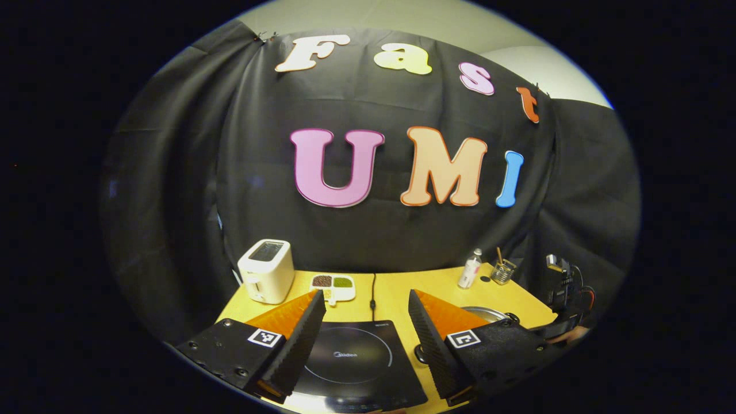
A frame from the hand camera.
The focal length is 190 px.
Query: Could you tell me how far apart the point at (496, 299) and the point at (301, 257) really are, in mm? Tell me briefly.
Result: Best guess: 792 millimetres.
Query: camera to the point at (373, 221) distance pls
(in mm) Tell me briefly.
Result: About 629 millimetres.
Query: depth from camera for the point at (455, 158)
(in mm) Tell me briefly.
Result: I'd say 557 millimetres.
